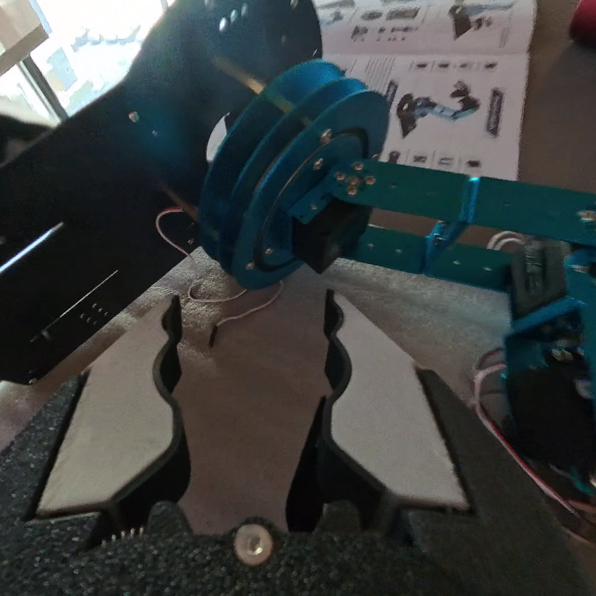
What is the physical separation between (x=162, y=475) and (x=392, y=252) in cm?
18.6

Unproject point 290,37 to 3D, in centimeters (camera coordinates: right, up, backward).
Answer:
(-0.7, 14.0, -19.9)

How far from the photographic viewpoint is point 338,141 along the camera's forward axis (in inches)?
6.75

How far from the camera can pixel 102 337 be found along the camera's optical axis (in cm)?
22.8

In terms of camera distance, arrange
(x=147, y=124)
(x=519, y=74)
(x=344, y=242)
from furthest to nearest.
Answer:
(x=519, y=74), (x=344, y=242), (x=147, y=124)

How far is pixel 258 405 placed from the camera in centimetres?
19.7

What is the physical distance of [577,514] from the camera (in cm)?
16.2

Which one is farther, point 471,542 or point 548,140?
point 548,140

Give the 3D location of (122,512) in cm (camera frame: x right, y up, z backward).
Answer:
(-3.3, -4.0, -5.6)

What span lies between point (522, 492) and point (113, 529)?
7.6 cm

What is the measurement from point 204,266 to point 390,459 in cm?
22.1

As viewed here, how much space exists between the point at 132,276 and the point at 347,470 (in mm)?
204

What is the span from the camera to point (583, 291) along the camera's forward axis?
157mm

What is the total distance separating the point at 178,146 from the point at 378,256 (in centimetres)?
13.0

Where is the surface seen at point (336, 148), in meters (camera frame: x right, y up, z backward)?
(0.016, 0.071, -0.174)

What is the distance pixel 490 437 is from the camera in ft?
0.25

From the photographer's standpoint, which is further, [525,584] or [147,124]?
[147,124]

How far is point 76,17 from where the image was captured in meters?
1.77

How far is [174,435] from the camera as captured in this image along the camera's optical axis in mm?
68

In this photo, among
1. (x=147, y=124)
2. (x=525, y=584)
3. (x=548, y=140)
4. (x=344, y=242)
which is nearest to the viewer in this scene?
(x=525, y=584)

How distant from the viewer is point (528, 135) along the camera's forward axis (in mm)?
327

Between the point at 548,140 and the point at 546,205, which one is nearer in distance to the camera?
the point at 546,205

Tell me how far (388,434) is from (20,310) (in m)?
0.20
